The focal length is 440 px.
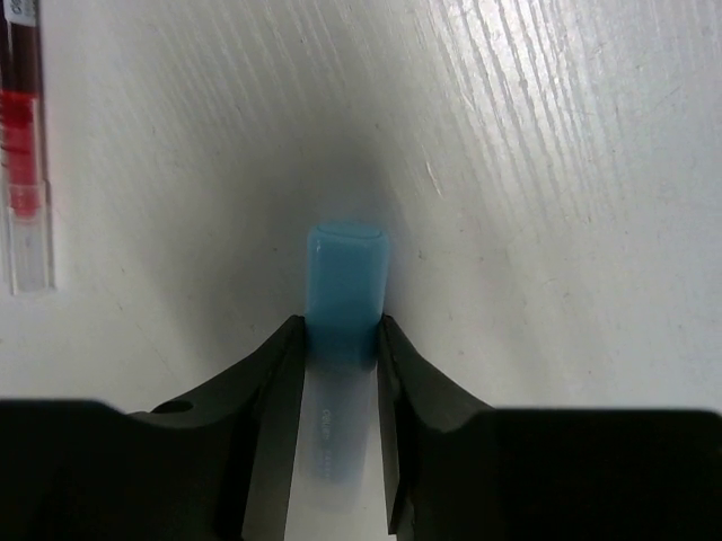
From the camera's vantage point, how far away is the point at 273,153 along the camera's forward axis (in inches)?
5.07

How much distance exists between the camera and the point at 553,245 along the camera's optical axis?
13.3 cm

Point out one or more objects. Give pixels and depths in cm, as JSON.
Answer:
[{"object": "blue-capped highlighter", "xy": [346, 277], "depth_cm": 12.7}]

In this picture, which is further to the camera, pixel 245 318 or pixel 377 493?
pixel 377 493

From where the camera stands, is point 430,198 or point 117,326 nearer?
point 430,198

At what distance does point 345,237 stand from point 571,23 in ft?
0.258

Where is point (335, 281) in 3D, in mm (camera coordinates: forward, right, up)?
(128, -7, -1)

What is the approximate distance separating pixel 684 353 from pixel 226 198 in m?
0.156

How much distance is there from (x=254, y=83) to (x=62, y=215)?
79 mm

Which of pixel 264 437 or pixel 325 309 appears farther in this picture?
pixel 325 309

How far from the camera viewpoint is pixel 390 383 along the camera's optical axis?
3.52 inches

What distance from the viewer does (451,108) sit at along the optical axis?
120mm

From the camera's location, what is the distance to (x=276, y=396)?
9.2 cm

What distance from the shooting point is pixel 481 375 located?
154 mm

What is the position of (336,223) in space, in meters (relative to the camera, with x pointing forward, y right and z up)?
(0.132, -0.007, 0.016)

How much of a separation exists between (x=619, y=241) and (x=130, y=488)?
0.137 meters

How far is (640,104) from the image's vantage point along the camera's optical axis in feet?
0.378

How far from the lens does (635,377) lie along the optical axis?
0.489 feet
